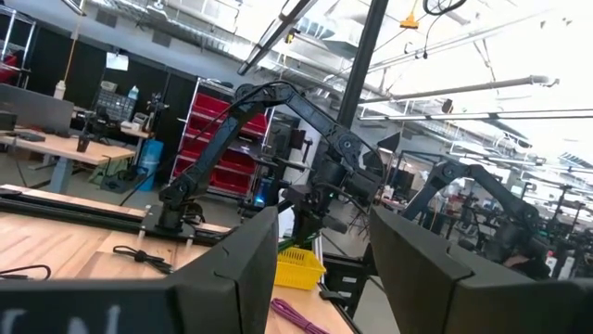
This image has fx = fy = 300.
Camera-to-surface at (145, 43) range, in m? Reply in plain English.
The camera is 4.56 metres from the surface at (145, 43).
Pick the farther one: the surface at (535, 28) or the surface at (60, 204). Reply in plain English.
The surface at (535, 28) is deeper.
the depth at the surface at (475, 132), in m? Reply in plain English.
That's 4.86 metres.
distance the surface at (535, 28) and the surface at (219, 235)
(in m) Reply in plain English.
approx 3.57 metres
Estimate the camera's range to the surface at (574, 46). (in m) Reply in plain English.
Depth: 2.89 metres.
the depth at the surface at (219, 235), in m? Reply in plain English.
The surface at (219, 235) sits about 0.81 metres away.
Is the surface at (318, 182) more than 1 metre from where the picture was taken?
No.
